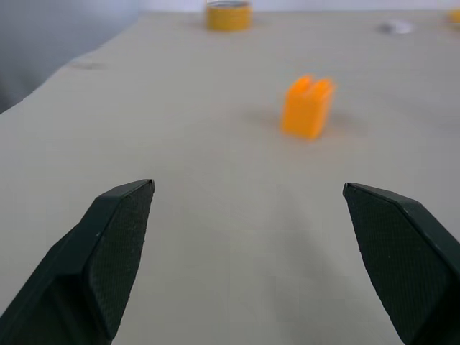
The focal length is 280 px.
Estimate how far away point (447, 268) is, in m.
0.058
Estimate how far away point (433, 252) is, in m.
0.061
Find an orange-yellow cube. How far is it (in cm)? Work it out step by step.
Location: (308, 106)
Opposite edges: (300, 137), (312, 78)
Apparent span = sqrt((312 - 300)^2 + (137 - 78)^2) = 60 px
Actual span: about 5.2 cm
Depth = focal length * actual span / apparent span = 280 * 5.2 / 60 = 24.3 cm
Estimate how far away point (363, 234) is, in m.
0.089
